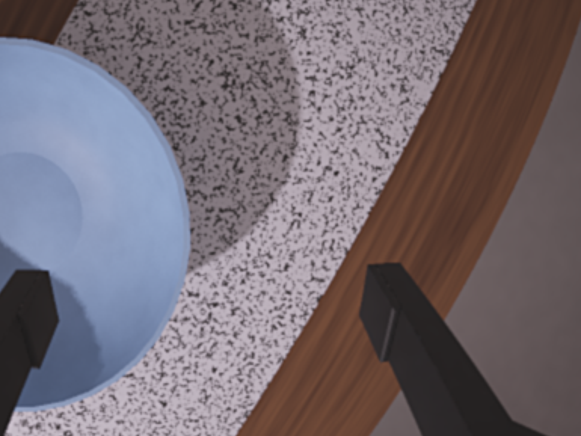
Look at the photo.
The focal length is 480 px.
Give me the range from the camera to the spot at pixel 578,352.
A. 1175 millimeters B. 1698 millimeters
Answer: B
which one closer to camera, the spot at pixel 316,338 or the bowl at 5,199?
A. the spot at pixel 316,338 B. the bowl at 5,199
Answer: B
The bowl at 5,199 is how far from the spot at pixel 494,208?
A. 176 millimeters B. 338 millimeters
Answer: B
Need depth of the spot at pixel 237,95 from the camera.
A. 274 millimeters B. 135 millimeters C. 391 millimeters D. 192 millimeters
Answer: A
